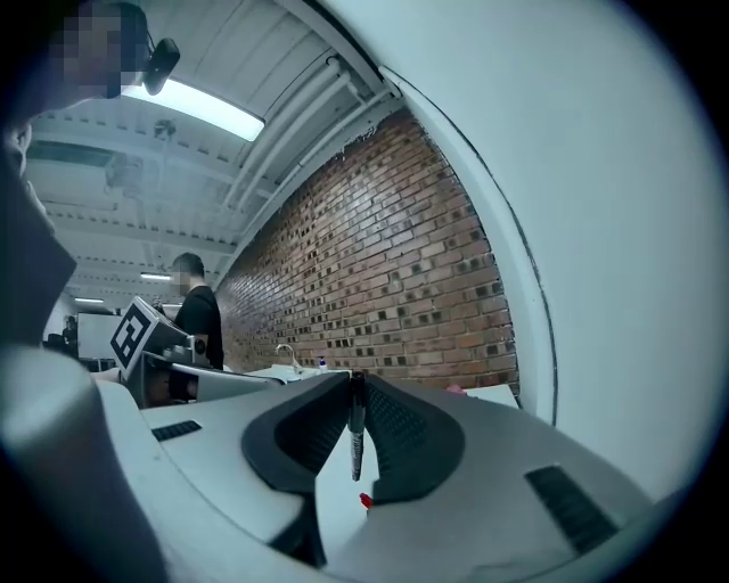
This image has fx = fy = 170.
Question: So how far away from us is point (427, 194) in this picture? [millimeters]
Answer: It's about 821 millimeters away.

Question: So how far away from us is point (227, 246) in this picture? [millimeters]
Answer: It's about 2868 millimeters away.

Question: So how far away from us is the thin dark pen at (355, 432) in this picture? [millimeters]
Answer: It's about 104 millimeters away.

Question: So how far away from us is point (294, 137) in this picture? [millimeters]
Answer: It's about 1384 millimeters away.

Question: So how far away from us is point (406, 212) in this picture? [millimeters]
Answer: It's about 887 millimeters away.

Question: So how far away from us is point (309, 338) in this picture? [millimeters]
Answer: It's about 1272 millimeters away.

